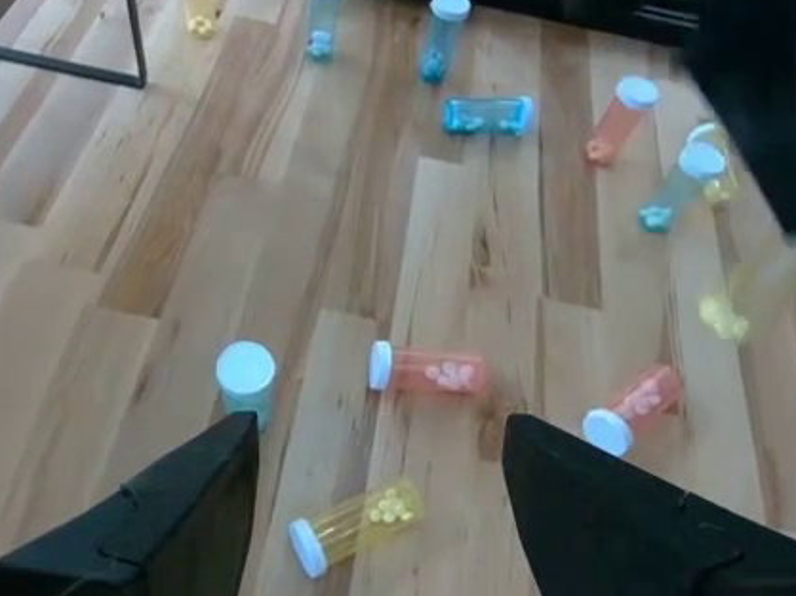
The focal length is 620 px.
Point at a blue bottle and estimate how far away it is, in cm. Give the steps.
Location: (475, 115)
Edges: (444, 115), (534, 115)
Size in the image = 534 − 444 = 90 px
Actual size ≈ 6.6 cm
Depth = focal length × actual size / size in the image = 620 × 6.6 / 90 = 45.5 cm
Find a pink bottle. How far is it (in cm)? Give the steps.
Location: (402, 368)
Edges: (371, 365), (485, 372)
Size in the image = √((485 − 371)² + (372 − 365)²) = 114 px
Actual size ≈ 6.7 cm
Depth = focal length × actual size / size in the image = 620 × 6.7 / 114 = 36.4 cm
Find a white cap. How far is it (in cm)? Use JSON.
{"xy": [606, 429], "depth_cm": 33.4}
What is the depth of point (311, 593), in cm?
29.3
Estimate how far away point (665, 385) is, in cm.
35.5
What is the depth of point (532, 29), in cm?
53.4
